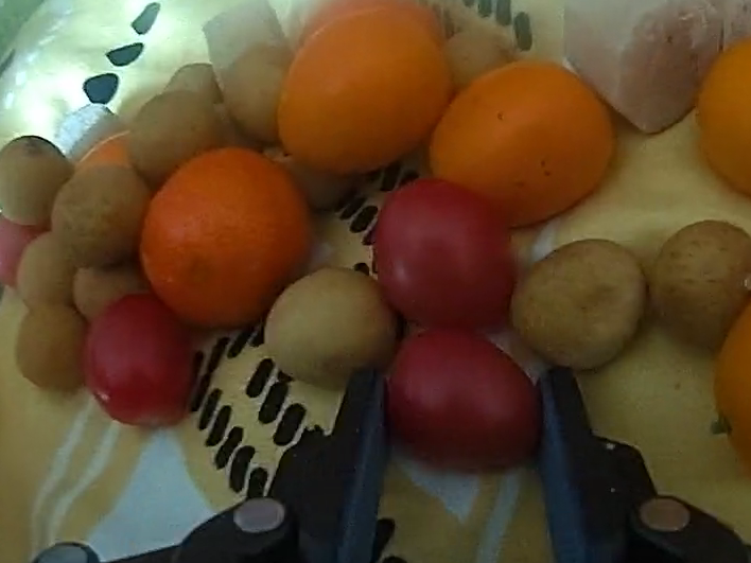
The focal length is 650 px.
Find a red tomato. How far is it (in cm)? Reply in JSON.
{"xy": [463, 397], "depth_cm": 10.5}
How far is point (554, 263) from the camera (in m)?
0.117
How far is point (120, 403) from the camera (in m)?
0.127
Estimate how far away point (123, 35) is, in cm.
22.6
